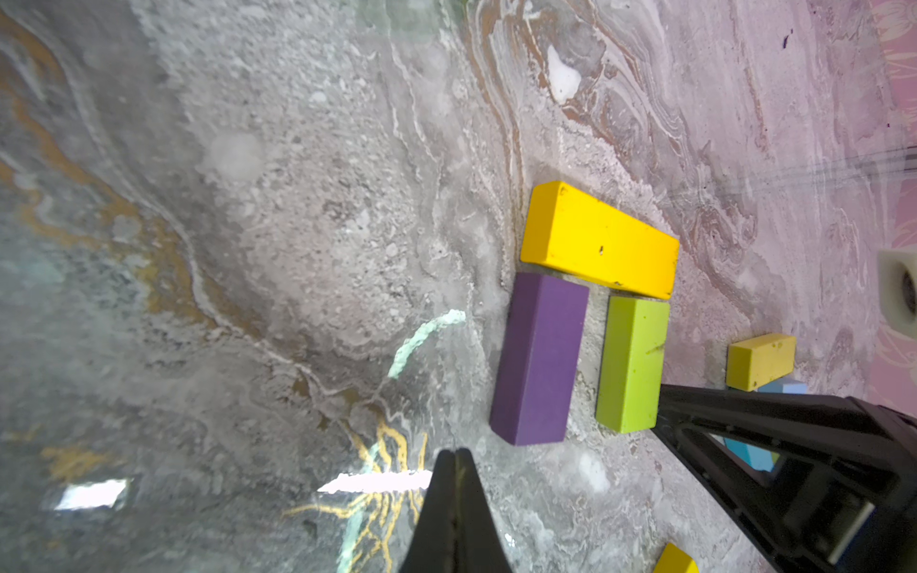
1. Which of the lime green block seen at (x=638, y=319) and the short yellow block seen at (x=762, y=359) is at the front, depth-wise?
The lime green block, by the look of it.
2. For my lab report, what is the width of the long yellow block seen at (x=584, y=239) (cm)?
I'd put it at 3.1 centimetres.
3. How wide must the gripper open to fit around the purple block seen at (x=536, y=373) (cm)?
Roughly 3.1 centimetres.
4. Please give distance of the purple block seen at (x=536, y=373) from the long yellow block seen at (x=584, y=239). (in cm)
It comes to 5.3 centimetres.
